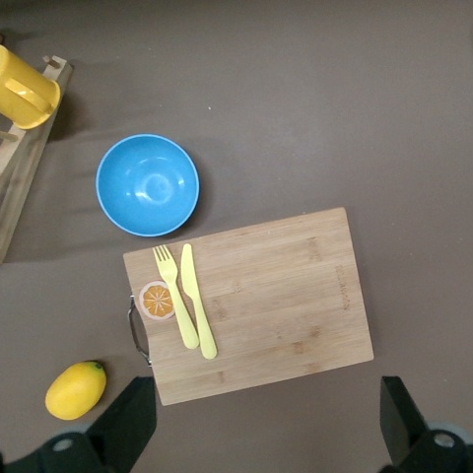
What's the actual width across the orange located at (155, 298)? Roughly is fine.
47 millimetres

